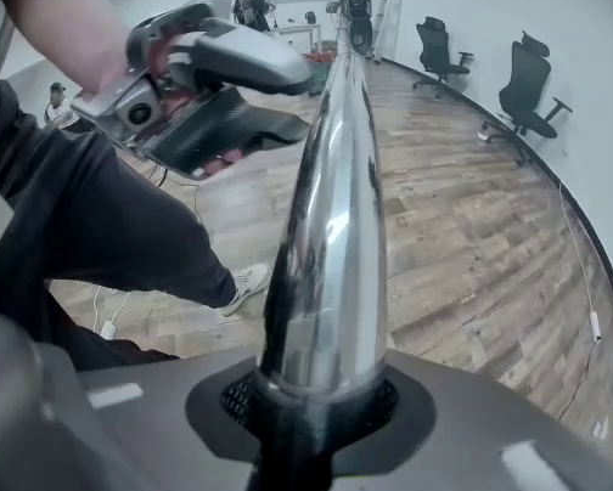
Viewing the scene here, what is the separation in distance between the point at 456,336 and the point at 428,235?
456 millimetres

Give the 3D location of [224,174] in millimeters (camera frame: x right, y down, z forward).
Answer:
(-536, -463, 1110)

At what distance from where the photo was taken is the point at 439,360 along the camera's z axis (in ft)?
1.644

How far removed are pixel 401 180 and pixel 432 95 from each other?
6.749 feet

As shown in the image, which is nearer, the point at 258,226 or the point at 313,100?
the point at 258,226

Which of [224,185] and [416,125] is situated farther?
[416,125]

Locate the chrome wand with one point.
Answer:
(336, 213)

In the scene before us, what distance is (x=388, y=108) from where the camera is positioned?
1.425 meters

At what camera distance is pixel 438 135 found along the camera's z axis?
117.1cm

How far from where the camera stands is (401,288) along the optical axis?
654 mm

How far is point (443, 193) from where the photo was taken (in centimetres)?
86.7

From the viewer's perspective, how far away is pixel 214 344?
2.043ft

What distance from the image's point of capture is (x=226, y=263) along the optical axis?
793 mm

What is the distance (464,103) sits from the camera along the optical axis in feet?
5.272

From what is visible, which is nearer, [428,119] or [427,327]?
[427,327]

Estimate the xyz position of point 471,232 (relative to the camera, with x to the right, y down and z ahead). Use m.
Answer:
(0.833, -0.070, 0.733)

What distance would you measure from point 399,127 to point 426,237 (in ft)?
3.511

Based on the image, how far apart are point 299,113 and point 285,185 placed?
96.7 centimetres
